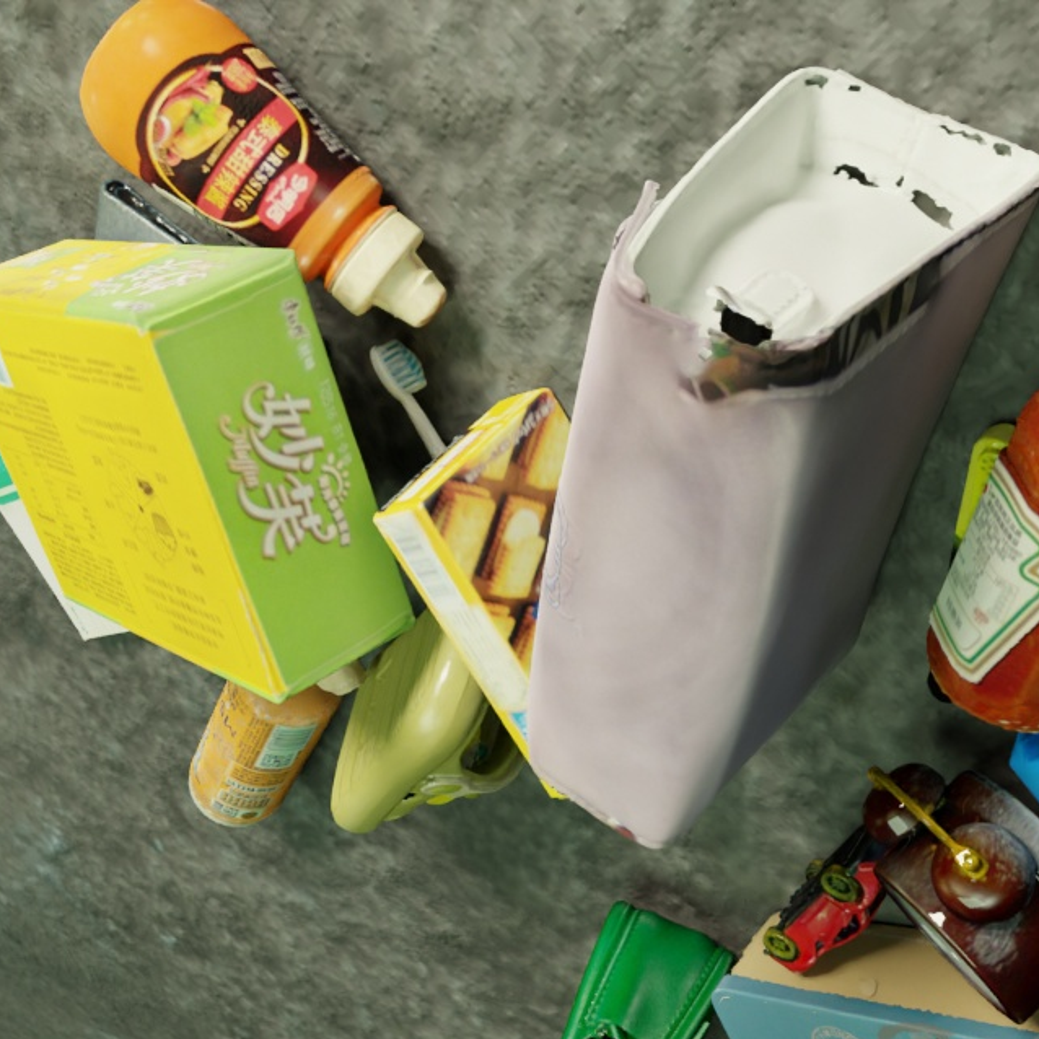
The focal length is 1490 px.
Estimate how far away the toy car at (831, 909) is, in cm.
62.3
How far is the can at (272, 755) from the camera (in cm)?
81.9
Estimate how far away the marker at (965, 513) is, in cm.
51.2
